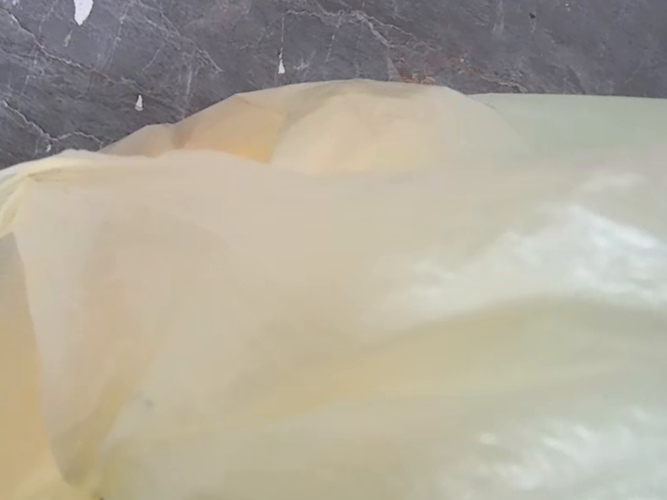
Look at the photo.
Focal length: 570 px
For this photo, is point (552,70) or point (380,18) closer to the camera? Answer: Point (380,18).
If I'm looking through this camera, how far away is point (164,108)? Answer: 17.4 centimetres.
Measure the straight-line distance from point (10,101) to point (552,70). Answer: 21.5 centimetres.
